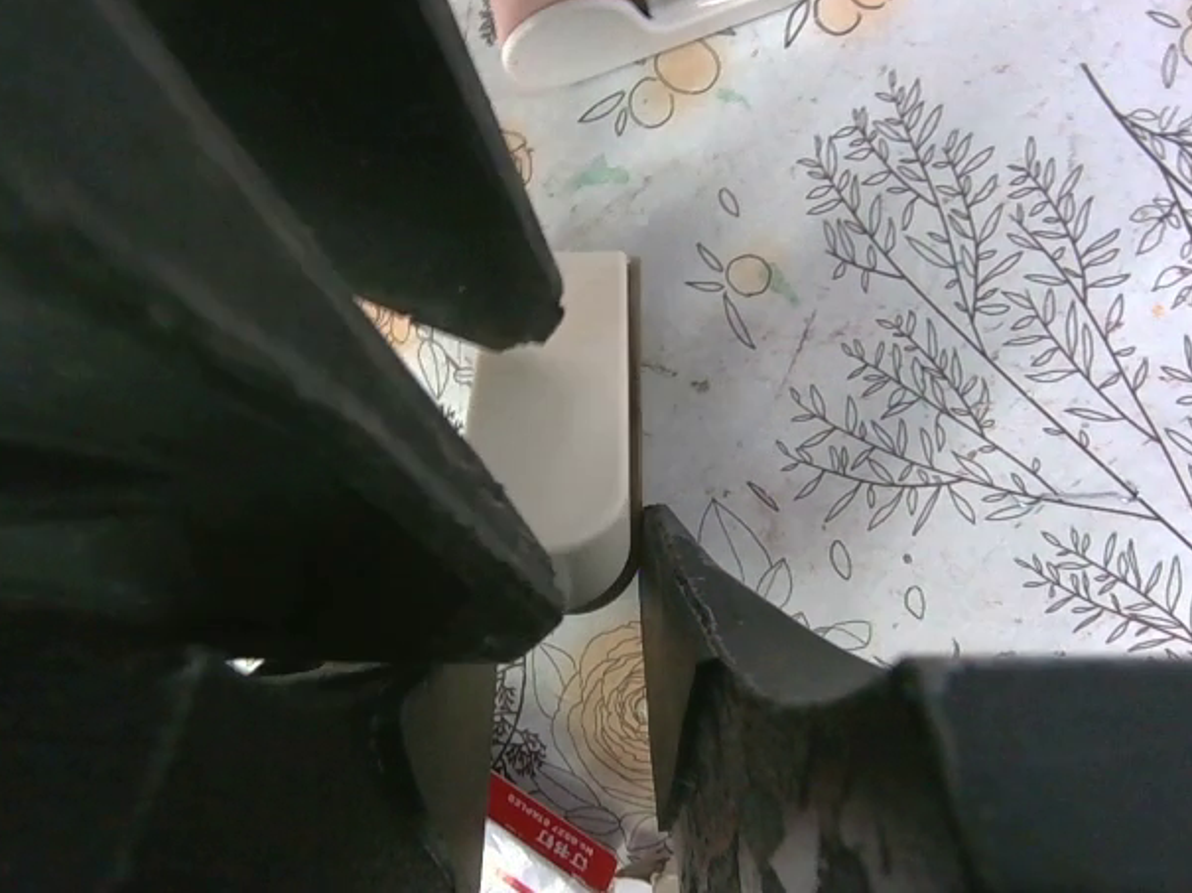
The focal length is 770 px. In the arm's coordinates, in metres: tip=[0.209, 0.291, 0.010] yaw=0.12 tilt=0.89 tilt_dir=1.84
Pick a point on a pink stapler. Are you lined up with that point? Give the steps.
Pink stapler: pixel (580, 10)
Spot straight below the gripper: (572, 525)
Error right in the image ≈ 0.006 m
Error up in the image ≈ 0.089 m
Image right, in the arm's axes = (cos(yaw), sin(yaw)) = (cos(0.12), sin(0.12)) = (0.993, 0.120)
Image up, in the arm's axes = (-sin(yaw), cos(yaw)) = (-0.120, 0.993)
Move = error right · image right + error up · image up = 0.006 · (0.993, 0.120) + 0.089 · (-0.120, 0.993) = (-0.005, 0.089) m
New position = tip + move = (0.209, 0.291) + (-0.005, 0.089) = (0.204, 0.380) m
Length of the move = √((-0.005)² + 0.089²) = 0.089 m
Lined up (within 0.02 m)? 0.089 ≥ 0.02, so no
